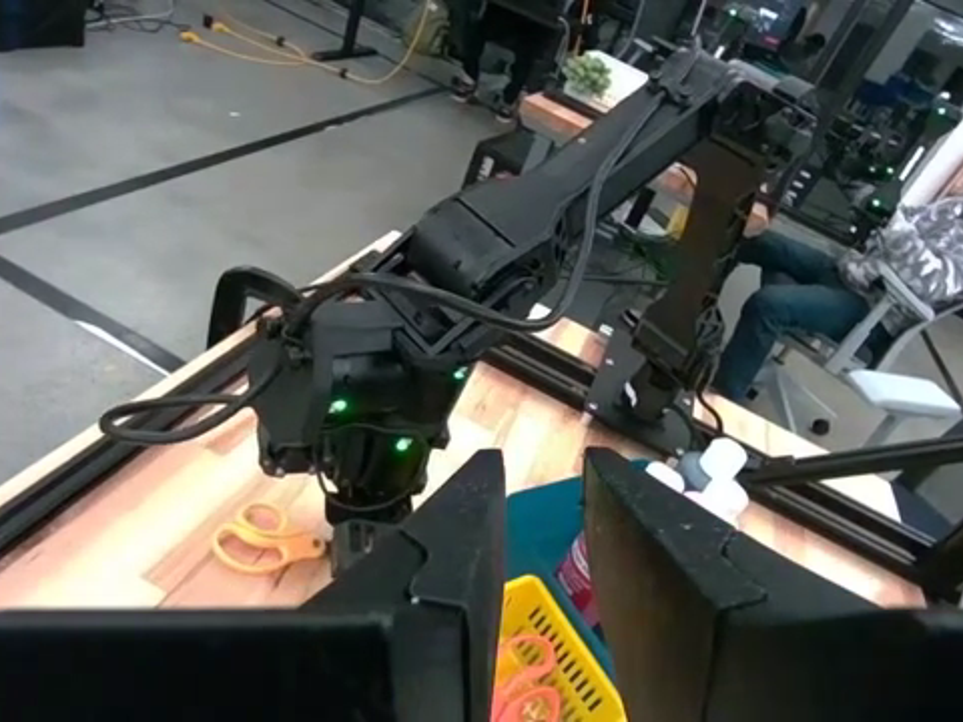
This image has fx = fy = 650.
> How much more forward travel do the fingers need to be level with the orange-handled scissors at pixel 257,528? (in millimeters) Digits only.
313
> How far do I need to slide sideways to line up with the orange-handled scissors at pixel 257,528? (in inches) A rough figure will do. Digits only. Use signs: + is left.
7
